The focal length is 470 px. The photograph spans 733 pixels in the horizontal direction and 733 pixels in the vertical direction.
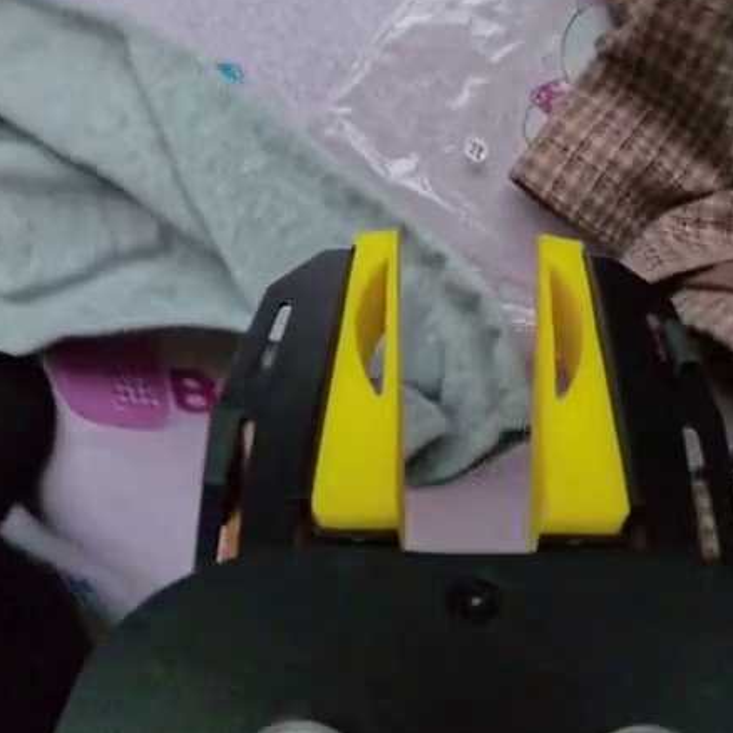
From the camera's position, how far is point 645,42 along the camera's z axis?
0.556ft

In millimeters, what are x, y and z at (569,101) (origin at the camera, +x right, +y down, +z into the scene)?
(118, -154, 226)

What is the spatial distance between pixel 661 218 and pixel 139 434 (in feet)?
1.513

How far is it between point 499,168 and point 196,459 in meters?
0.359

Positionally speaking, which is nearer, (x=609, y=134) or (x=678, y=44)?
(x=678, y=44)

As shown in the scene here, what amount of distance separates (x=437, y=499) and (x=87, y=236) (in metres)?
0.353

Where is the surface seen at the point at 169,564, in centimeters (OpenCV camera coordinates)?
(-23.4, 23.9, 52.7)

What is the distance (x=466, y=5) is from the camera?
226mm

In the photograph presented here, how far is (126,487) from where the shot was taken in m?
0.476

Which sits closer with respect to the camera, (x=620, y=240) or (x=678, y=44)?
(x=678, y=44)

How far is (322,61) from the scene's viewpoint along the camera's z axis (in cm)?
26.0

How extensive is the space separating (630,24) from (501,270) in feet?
0.581

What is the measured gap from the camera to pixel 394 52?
9.81 inches

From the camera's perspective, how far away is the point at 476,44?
0.237 meters

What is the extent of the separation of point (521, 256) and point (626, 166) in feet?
0.318

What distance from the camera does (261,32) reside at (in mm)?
258

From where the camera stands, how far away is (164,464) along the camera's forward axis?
442 millimetres

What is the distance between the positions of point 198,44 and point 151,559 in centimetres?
54.1

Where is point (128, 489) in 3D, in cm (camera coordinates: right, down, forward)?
(-25.2, 13.9, 47.6)

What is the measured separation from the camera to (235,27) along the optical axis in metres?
0.259
